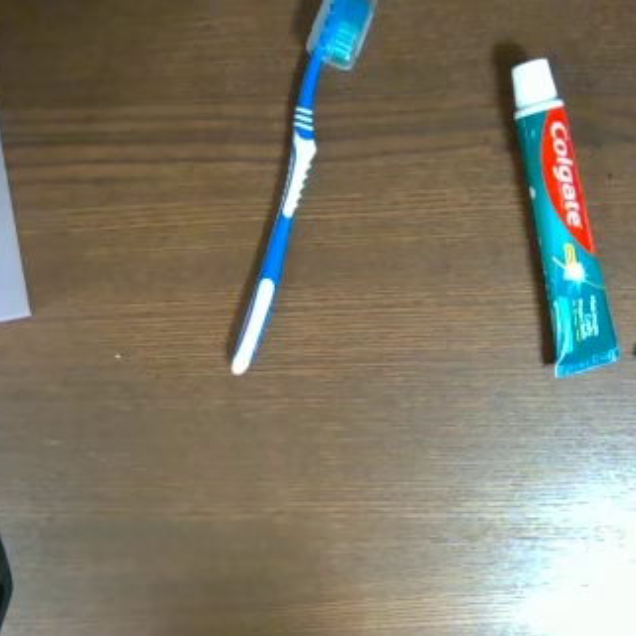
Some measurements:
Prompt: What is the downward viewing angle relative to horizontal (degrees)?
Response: 84 degrees

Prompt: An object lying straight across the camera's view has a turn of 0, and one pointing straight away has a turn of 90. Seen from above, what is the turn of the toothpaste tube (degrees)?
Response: 78 degrees

